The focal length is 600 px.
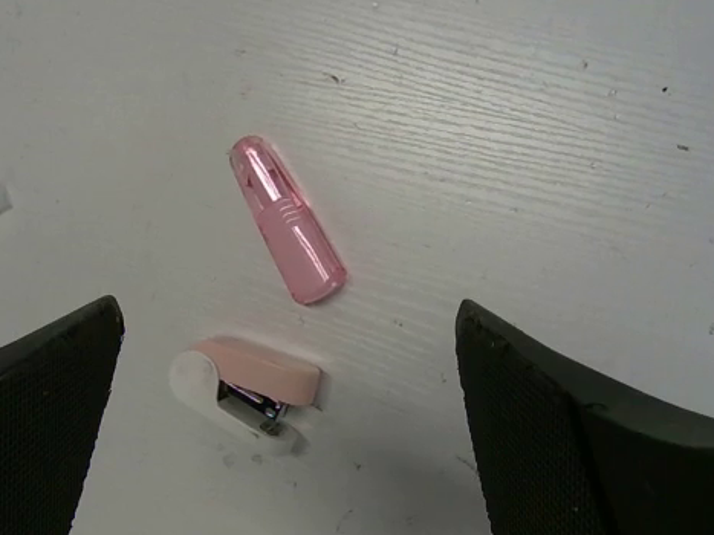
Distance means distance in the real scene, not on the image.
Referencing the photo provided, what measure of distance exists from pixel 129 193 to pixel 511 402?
0.252 metres

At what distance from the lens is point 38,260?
321mm

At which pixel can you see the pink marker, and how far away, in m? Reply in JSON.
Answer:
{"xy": [286, 240], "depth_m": 0.275}

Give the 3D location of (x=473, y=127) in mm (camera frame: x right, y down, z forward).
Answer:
(51, -62, 265)

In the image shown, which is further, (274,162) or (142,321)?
(142,321)

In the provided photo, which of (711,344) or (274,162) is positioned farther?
(274,162)

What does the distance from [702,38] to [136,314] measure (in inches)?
11.24

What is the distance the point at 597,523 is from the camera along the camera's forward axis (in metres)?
0.082

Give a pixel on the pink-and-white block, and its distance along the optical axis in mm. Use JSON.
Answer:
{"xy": [246, 392], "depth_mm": 272}

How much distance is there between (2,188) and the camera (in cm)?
32.5

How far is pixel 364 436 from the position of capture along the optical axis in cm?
28.1

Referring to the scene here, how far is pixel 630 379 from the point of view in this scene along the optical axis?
25.5 centimetres

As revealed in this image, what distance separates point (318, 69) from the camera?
28.1 cm

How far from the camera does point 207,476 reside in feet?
0.988

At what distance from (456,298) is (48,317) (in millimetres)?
221

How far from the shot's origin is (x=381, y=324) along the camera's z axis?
277 millimetres

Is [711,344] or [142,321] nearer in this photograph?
[711,344]

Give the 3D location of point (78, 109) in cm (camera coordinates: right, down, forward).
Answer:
(-15.2, -8.6, 31.2)

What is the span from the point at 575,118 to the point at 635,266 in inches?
2.60
